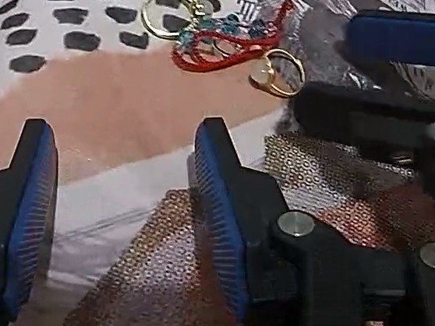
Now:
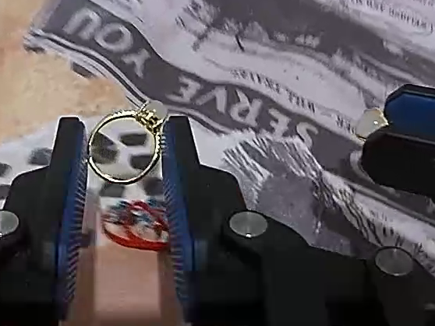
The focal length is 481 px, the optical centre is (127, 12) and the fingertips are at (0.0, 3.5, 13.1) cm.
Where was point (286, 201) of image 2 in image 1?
[326, 31]
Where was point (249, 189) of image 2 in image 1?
[292, 17]
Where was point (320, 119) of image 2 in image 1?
out of view
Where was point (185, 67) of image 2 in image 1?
out of view
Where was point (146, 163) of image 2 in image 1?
out of view
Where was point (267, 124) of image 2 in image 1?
out of view
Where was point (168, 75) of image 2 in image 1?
out of view
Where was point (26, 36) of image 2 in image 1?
out of view
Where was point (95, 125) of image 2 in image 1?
out of view
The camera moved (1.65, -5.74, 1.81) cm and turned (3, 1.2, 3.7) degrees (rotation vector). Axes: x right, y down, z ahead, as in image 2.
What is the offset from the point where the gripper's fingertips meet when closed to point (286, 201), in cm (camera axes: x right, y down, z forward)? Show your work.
Match in image 1: (326, 31)
Lens distortion: too large to triangulate
Estimated depth: about 15.9 cm
Right of the camera: about 5.8 cm
Down from the camera: about 6.9 cm
Offset = (right, down, depth) - fingertips = (5.8, 6.9, 15.9) - (0.0, 3.5, 13.1) = (5.8, 3.4, 2.8) cm
Would the fingertips close on that exact spot? no
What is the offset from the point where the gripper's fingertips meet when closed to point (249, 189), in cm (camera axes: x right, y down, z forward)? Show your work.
Match in image 1: (292, 17)
Lens distortion: too large to triangulate
Estimated depth: about 16.3 cm
Right of the camera: about 4.5 cm
Down from the camera: about 6.5 cm
Offset = (right, down, depth) - fingertips = (4.5, 6.5, 16.3) - (0.0, 3.5, 13.1) = (4.5, 3.0, 3.2) cm
Would the fingertips close on that exact spot? no
